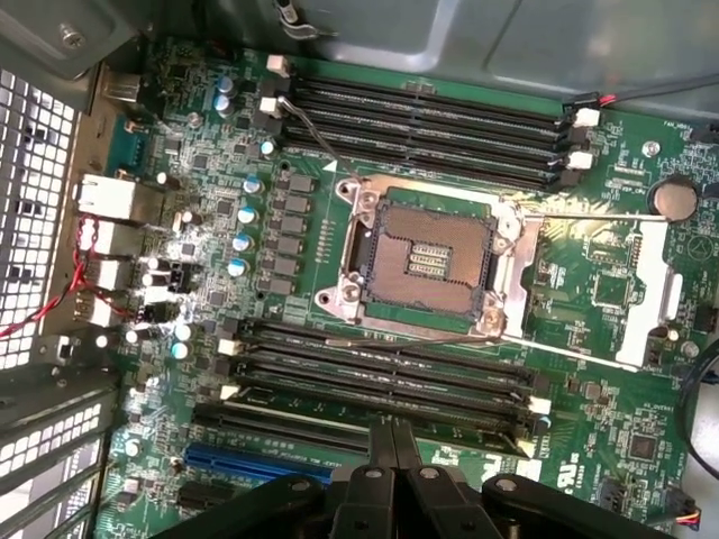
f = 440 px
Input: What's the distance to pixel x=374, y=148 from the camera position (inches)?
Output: 8.6in
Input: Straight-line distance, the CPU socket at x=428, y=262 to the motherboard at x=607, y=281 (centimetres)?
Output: 9.0cm
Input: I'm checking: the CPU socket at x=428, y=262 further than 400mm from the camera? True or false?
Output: false
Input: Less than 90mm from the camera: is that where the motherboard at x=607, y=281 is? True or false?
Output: false
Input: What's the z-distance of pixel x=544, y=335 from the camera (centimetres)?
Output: 22.1cm
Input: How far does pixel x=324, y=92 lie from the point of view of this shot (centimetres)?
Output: 22.3cm
